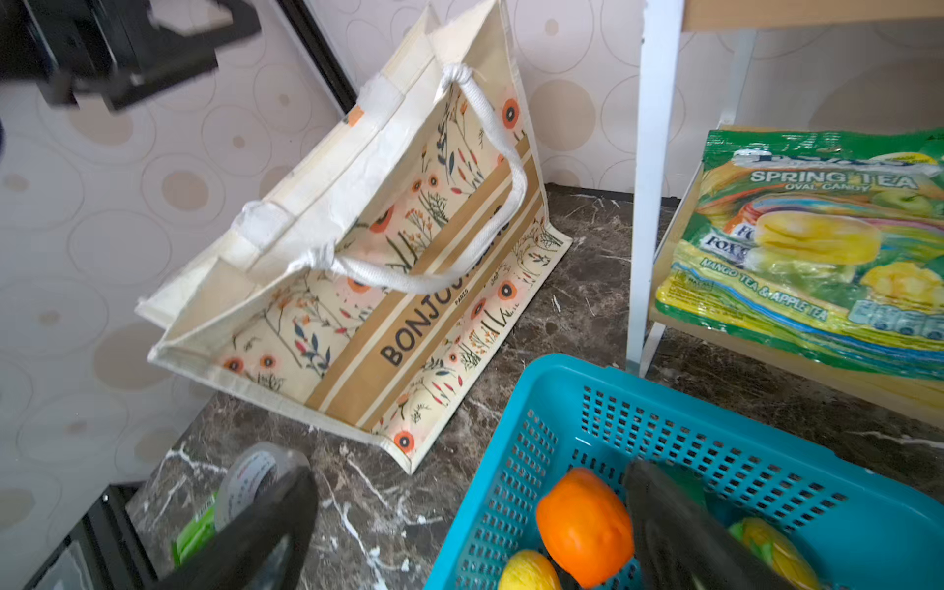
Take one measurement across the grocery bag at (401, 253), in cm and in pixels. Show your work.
Real size ≈ 29.1 cm
Endpoints: (304, 158), (497, 347)
Apparent size = sqrt((497 - 304)^2 + (347 - 158)^2) = 270 px
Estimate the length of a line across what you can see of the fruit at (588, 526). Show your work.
Real size ≈ 6.7 cm
Endpoints: (554, 561), (618, 497)
Apparent size = sqrt((618 - 554)^2 + (561 - 497)^2) = 91 px
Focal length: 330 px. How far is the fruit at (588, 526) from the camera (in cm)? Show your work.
Distance from the camera = focal length * real size / apparent size = 330 * 6.7 / 91 = 24.3 cm
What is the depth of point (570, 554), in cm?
24.8
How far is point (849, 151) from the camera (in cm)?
21.4
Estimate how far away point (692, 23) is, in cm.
10.5
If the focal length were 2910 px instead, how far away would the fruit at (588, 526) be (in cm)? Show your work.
Distance from the camera = focal length * real size / apparent size = 2910 * 6.7 / 91 = 214.3 cm
